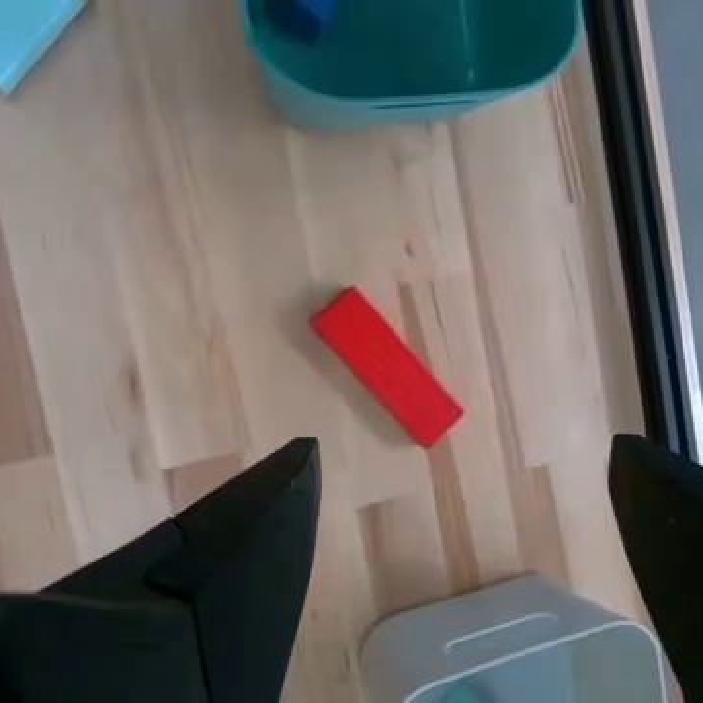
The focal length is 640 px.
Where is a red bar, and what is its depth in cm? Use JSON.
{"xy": [385, 366], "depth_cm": 32.6}
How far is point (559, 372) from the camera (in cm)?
37.2
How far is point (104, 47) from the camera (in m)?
0.29
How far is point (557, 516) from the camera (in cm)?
37.6
